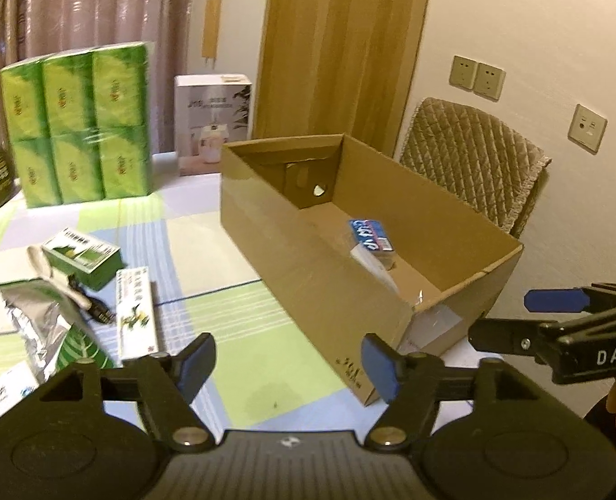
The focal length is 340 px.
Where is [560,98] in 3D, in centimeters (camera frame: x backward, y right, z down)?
(-56.6, 59.2, -35.4)

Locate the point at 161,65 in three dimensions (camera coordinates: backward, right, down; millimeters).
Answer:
(-1205, -618, -804)

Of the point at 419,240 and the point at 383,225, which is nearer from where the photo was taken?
the point at 419,240

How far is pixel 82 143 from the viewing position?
1.426 ft

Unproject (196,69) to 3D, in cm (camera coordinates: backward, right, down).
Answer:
(-110.3, -41.2, -68.9)

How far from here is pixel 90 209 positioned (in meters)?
0.481

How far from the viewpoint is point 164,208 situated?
51.6cm

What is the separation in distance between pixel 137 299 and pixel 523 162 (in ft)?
2.590

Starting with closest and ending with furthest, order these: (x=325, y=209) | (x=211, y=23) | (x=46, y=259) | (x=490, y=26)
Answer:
(x=46, y=259) < (x=325, y=209) < (x=490, y=26) < (x=211, y=23)

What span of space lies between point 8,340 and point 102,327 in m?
0.125

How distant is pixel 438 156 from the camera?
0.854m

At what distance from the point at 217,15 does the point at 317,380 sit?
3.450 ft

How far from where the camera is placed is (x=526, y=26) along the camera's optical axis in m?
0.567

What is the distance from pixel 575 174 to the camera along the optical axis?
0.586m

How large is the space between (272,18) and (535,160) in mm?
669

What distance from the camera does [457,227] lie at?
0.401 metres

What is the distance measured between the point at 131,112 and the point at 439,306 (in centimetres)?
49.3

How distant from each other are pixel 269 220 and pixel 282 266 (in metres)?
0.050

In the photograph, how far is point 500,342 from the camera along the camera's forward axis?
0.520 feet

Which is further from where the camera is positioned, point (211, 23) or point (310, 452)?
point (211, 23)

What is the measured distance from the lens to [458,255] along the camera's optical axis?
0.408 meters

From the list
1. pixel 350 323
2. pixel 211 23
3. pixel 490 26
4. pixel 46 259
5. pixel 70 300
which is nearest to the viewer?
pixel 350 323

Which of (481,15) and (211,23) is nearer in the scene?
(481,15)
